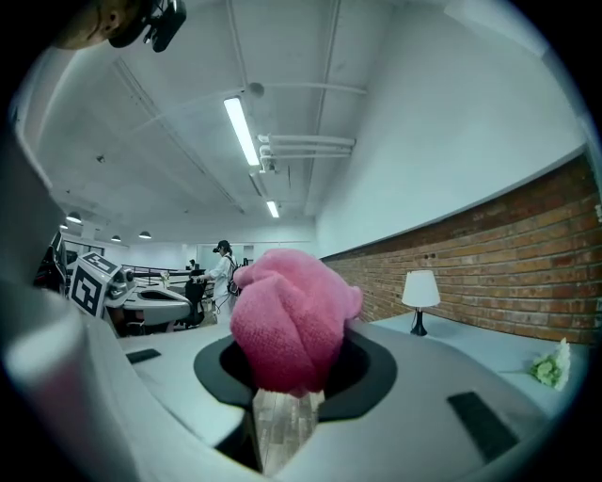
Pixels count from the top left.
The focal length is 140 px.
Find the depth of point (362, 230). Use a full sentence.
The range from the camera to point (362, 230) is 163 cm.
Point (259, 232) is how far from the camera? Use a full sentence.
Point (259, 232) has a depth from the camera of 492 cm.
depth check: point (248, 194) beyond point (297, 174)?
Yes.
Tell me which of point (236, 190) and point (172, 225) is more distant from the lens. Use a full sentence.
Of point (236, 190) and point (172, 225), the more remote from the camera is point (172, 225).
